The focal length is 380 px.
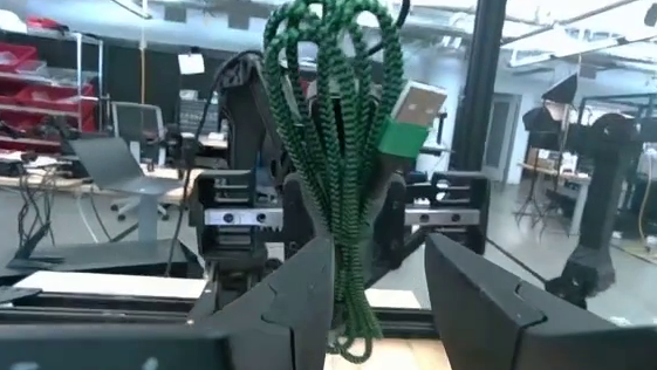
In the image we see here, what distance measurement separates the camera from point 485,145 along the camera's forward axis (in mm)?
578

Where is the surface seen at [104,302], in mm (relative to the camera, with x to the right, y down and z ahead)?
(-365, 193, 634)

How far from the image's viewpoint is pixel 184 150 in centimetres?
239.0

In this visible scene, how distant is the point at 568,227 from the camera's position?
408.6cm

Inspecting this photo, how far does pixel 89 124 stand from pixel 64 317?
4.418 metres

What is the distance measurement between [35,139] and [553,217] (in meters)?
4.740

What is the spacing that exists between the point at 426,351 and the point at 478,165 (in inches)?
12.00

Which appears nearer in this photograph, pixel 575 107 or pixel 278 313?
pixel 278 313

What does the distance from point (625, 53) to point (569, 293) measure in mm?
5004

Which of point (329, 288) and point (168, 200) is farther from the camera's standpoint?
point (168, 200)

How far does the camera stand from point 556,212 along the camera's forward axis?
165.00 inches

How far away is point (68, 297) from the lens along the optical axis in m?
0.638

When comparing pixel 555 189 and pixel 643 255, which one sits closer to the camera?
pixel 643 255

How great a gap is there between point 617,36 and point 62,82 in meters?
6.302

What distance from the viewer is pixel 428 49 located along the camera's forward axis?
170.91 inches

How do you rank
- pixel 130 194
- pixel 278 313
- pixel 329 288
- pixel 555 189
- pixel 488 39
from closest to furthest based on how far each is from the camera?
pixel 278 313 < pixel 329 288 < pixel 488 39 < pixel 130 194 < pixel 555 189

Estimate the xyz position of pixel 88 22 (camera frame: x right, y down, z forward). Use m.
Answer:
(-2.766, -1.874, 4.495)

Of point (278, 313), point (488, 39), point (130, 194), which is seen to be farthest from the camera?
point (130, 194)

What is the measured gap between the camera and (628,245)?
3734 mm

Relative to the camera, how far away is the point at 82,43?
14.340ft

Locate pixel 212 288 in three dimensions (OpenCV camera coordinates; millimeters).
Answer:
(-208, 186, 691)

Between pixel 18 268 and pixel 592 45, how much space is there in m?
5.462

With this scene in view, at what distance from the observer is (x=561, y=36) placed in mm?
4436
